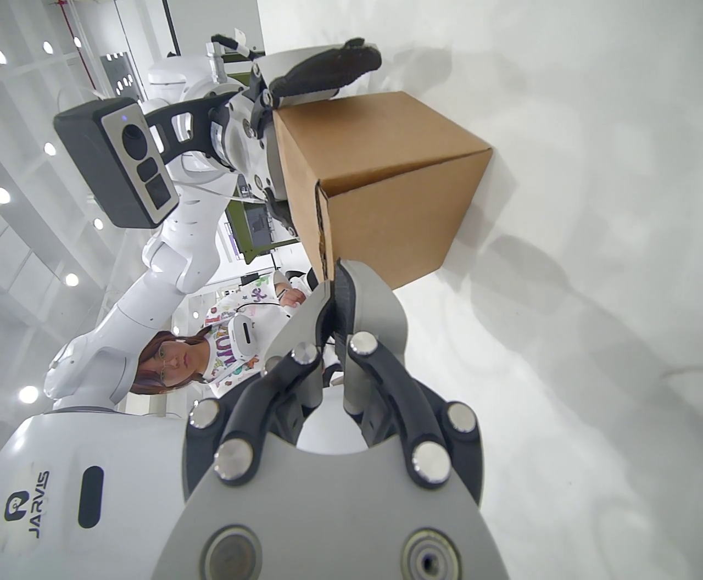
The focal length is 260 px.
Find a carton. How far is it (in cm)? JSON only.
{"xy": [384, 181], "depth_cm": 10.2}
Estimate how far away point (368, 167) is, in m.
0.101
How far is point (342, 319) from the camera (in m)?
0.107
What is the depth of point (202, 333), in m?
0.908
